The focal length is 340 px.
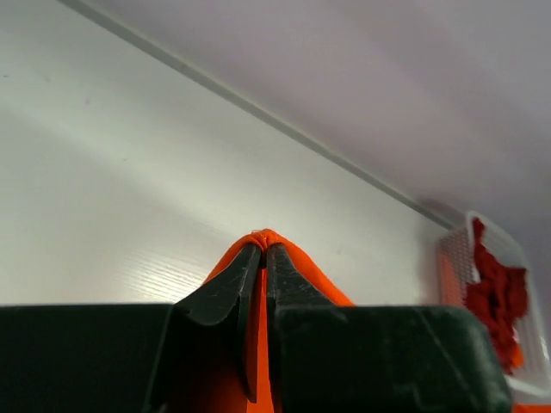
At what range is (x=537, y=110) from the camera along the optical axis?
0.558 m

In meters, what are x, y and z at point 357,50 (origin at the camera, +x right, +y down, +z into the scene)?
(0.124, -0.250, 0.519)

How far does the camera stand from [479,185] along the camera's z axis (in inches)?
29.32

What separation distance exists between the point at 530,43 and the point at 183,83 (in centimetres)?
51.5

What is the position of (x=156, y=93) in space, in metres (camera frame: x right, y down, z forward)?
(-0.187, -0.181, 0.515)

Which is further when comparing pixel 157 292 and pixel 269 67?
pixel 269 67

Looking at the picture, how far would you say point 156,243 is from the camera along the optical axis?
0.439 m

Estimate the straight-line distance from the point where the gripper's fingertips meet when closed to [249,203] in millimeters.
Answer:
396

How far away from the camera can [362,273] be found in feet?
2.075

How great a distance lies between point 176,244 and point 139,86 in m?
0.249

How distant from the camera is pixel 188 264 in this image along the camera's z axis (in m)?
0.453

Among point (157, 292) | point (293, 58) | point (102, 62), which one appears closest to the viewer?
point (157, 292)

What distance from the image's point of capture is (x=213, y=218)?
19.59 inches

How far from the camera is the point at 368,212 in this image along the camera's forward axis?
2.312 ft

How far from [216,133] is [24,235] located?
301 mm

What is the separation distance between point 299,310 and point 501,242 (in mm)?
926

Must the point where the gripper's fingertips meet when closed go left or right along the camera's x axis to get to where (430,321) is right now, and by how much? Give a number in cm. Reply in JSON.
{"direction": "right", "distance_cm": 2.1}

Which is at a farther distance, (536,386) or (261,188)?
(536,386)

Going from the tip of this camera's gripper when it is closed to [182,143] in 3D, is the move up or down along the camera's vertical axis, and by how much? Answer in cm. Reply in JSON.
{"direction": "up", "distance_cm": 12.0}

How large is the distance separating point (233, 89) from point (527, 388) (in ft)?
2.633

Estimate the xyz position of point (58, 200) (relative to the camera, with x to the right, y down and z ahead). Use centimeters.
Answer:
(-25.8, -1.3, 39.3)

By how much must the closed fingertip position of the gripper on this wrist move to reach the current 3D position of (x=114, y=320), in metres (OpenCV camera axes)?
(-0.010, -0.005, -0.116)

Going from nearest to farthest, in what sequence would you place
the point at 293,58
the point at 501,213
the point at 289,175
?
the point at 293,58
the point at 289,175
the point at 501,213

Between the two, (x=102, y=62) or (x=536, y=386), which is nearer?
(x=102, y=62)

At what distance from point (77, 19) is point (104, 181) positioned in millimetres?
256

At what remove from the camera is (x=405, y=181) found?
77.7 cm

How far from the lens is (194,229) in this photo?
0.475 metres
